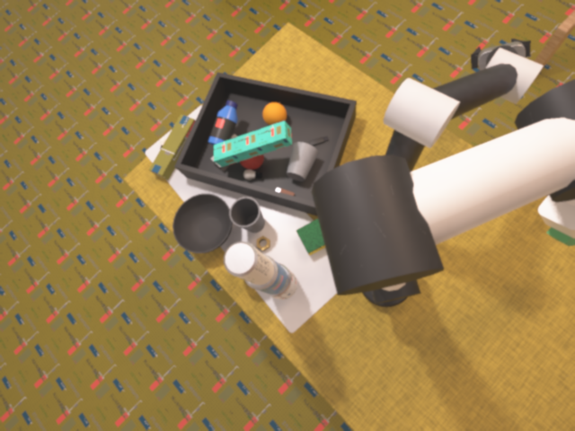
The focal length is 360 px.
Measured from the camera, the cup at [301, 161] is 0.893 m away.
The camera's distance to the box at [252, 144] comes out to 0.867 m.
A straight line from the box at [252, 144] to the bottle at [225, 124] would be 0.119 m long.
Taking depth into account, the cup at [301, 161] and pixel [328, 134] are 0.139 m apart.
The straight-line distance between pixel [201, 161] and the bowl at [202, 224] is 0.186 m.
